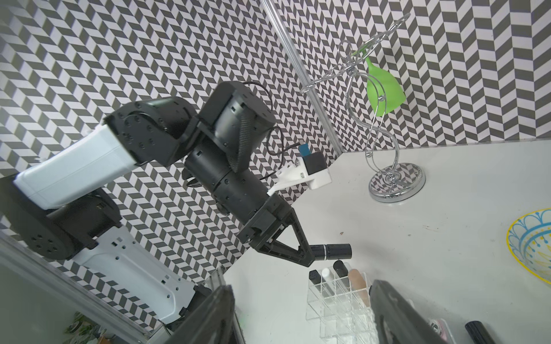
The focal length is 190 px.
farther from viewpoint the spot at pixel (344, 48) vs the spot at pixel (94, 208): The spot at pixel (344, 48)
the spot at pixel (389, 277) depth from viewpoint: 353 mm
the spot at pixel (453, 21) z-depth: 407 mm
